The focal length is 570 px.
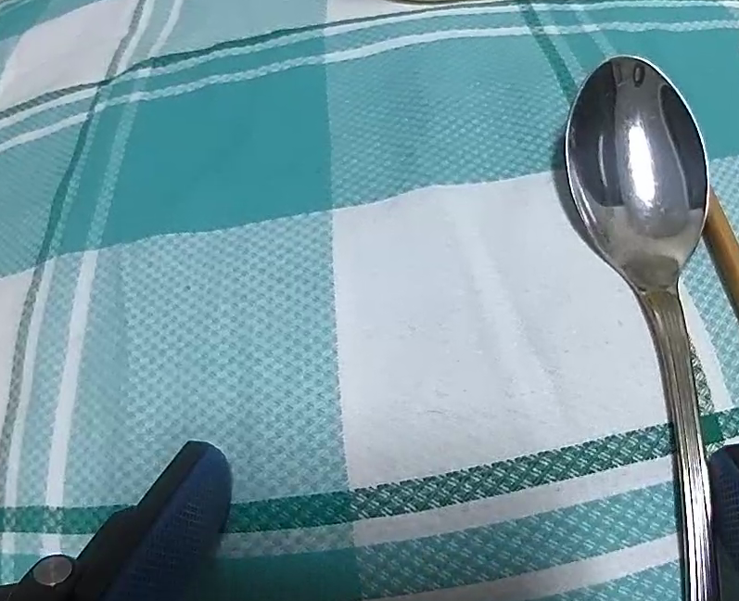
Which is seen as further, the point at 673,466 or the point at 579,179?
the point at 579,179

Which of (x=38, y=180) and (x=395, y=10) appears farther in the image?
(x=395, y=10)

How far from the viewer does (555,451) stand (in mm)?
108

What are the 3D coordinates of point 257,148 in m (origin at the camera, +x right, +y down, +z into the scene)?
(-0.035, -0.046, 0.170)

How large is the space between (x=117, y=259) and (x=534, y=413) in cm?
12.0

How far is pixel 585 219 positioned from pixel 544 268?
0.055ft

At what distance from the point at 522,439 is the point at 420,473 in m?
0.022

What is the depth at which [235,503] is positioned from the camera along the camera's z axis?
0.373ft

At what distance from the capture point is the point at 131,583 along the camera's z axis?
0.075 m

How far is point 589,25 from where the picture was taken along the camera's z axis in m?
0.185

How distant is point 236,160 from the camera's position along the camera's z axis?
16.8 centimetres

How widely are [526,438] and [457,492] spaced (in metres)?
0.018

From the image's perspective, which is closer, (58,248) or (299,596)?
(299,596)

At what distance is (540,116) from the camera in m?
0.161

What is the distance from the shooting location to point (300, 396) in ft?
0.409

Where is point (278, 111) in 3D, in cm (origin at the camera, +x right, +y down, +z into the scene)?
(-3.1, -6.1, 17.8)

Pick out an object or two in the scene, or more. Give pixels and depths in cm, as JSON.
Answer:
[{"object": "cloth", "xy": [189, 230], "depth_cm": 15.6}, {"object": "spoon", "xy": [653, 267], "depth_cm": 12.3}]

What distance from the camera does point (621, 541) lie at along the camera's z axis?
0.096m
